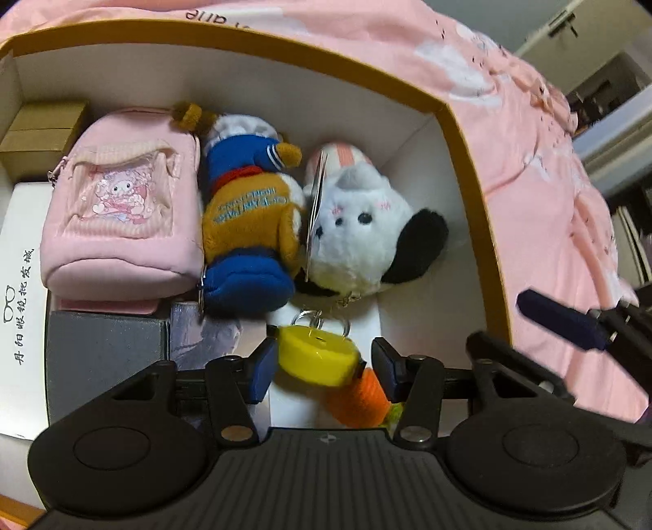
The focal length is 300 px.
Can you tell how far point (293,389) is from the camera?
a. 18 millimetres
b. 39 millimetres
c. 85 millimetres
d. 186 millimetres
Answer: d
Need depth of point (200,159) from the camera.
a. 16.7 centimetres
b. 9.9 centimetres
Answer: a
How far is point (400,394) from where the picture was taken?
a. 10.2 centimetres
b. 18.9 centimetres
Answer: a
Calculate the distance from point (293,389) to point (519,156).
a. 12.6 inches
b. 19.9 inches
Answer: b
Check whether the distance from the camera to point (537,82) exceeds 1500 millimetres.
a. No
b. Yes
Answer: a
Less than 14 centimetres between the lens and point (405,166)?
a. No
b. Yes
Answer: a
